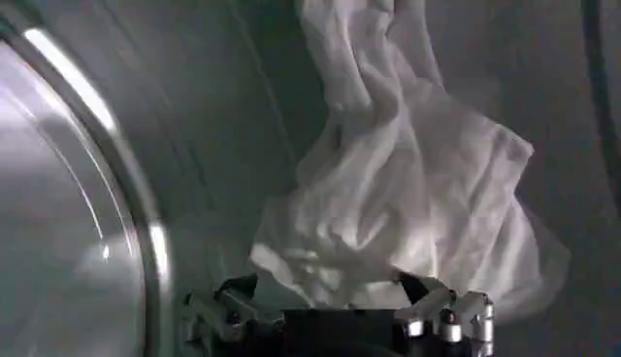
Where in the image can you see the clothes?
[408,195]

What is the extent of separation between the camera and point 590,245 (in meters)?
0.253

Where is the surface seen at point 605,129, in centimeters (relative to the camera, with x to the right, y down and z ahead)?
(22.7, -3.8, 24.3)

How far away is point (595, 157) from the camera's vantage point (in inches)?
9.78

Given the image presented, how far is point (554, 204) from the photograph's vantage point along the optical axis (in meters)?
0.255

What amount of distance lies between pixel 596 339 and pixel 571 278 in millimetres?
49

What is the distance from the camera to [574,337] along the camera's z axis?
25.9 cm

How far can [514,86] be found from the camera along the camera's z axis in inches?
9.76

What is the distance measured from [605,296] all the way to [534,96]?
0.550ft

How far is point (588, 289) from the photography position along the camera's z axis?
255mm

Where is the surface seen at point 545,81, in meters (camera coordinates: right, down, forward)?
(0.185, -0.076, 0.247)

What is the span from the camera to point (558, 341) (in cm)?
26.3

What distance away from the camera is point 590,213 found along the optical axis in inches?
9.90
